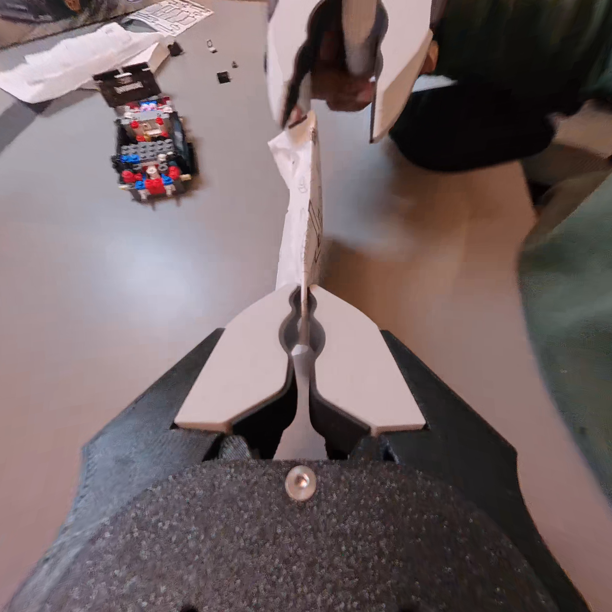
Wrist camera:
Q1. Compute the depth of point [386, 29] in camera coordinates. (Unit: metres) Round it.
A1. It's about 0.14 metres away.

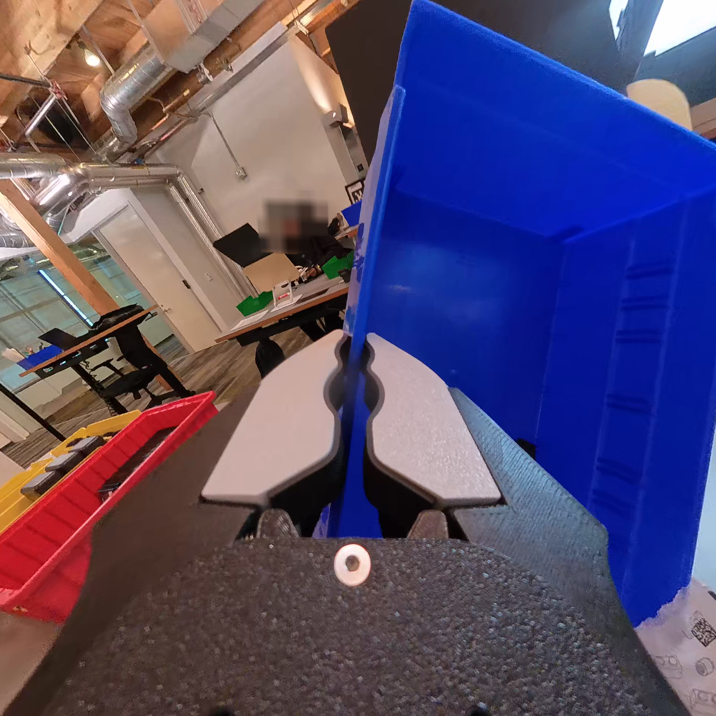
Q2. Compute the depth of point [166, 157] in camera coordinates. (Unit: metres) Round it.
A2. It's about 4.45 metres away.

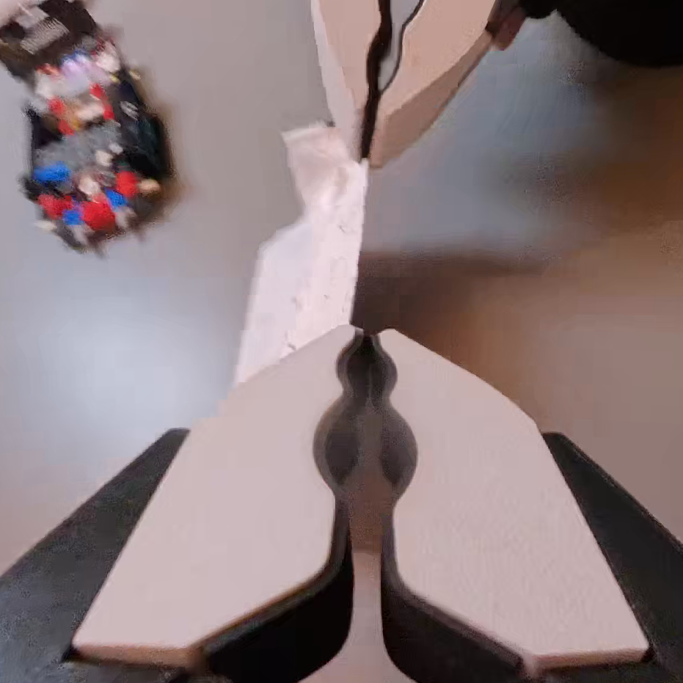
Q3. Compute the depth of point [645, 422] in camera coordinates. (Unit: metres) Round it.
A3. It's about 0.20 metres away.

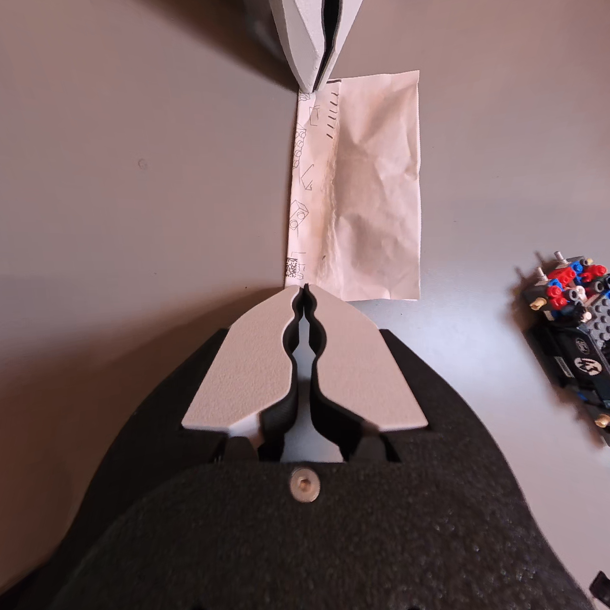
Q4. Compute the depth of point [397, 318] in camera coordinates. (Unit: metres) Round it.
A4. It's about 0.16 metres away.

